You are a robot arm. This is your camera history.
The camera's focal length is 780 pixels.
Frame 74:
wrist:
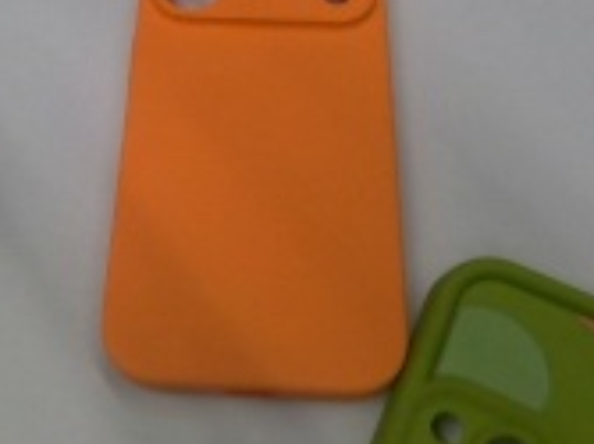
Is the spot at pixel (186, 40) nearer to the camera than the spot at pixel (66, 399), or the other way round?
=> spot at pixel (66, 399)
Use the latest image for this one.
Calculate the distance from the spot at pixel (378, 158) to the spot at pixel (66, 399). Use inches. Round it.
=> 4
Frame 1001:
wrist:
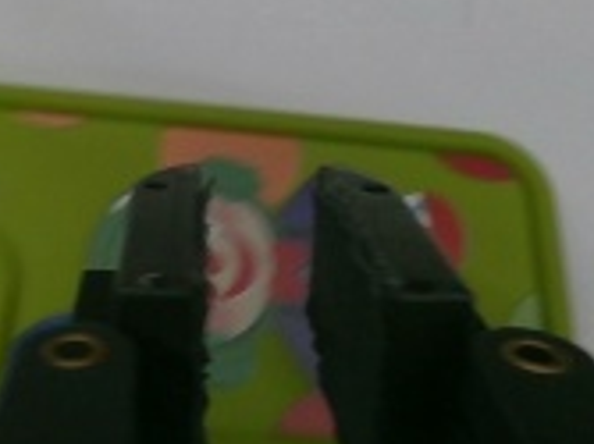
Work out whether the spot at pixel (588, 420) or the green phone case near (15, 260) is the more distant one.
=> green phone case near (15, 260)
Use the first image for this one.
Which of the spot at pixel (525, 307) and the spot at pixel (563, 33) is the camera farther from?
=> spot at pixel (563, 33)
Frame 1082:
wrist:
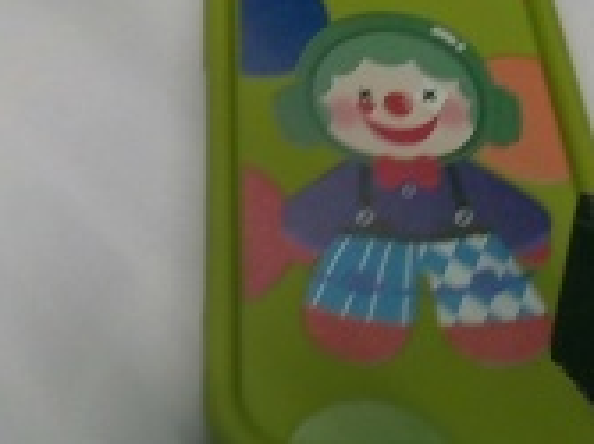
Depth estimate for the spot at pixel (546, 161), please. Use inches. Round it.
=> 6
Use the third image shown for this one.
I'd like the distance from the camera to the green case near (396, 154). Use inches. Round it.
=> 6
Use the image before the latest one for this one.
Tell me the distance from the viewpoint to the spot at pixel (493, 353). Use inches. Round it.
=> 3
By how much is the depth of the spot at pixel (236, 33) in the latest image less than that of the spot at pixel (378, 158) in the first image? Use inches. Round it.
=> 2
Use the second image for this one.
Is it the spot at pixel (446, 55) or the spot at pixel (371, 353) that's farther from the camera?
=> spot at pixel (446, 55)
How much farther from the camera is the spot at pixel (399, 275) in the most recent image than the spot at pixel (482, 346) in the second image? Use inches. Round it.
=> 3
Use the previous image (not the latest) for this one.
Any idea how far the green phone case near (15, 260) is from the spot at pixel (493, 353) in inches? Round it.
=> 4
